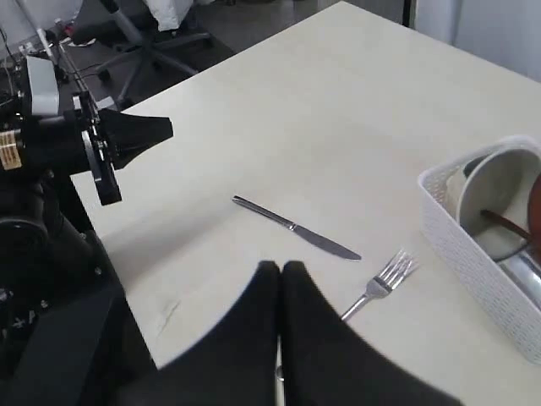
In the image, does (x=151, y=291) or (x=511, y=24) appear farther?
(x=511, y=24)

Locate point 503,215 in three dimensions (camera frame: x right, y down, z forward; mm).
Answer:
(286, 36, 516)

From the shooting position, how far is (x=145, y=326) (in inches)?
20.14

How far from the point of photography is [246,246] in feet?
1.852

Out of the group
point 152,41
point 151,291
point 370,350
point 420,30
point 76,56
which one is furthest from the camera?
point 76,56

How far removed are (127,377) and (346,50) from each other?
2.276 ft

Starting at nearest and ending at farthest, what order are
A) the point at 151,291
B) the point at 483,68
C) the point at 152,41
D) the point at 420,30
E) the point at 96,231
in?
the point at 151,291
the point at 96,231
the point at 483,68
the point at 420,30
the point at 152,41

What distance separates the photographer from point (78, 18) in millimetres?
1897

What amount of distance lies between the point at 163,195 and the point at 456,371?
458 mm

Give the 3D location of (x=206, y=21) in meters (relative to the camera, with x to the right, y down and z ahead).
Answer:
(-0.391, -1.021, 2.599)

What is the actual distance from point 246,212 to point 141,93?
164.0 cm

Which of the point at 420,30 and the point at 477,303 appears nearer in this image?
the point at 477,303

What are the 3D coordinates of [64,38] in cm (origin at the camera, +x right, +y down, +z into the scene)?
(-127.2, -91.6, 260.9)

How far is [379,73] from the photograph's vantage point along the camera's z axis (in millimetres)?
779

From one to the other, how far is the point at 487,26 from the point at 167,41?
1.611 metres

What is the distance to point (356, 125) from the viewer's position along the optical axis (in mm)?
693

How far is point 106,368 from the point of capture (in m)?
0.497

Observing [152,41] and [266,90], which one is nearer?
[266,90]

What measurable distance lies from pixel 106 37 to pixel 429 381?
6.414 feet

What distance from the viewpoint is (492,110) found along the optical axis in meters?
0.663

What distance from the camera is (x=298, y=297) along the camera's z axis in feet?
0.307

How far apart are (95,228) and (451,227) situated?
1.627 feet

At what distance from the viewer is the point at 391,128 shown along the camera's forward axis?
67.4cm
